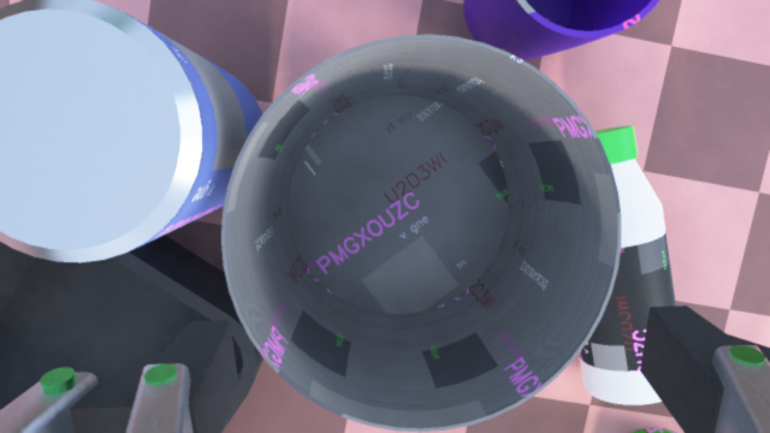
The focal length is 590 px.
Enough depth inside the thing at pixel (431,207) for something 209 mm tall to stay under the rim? no
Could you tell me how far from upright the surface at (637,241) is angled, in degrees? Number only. 86
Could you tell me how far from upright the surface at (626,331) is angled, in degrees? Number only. 68
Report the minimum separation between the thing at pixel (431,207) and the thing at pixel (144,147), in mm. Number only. 5
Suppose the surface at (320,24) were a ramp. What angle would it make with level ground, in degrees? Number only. 0
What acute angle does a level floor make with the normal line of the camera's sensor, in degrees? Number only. 82
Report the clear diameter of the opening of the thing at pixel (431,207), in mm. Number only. 116
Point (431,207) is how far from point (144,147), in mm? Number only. 148
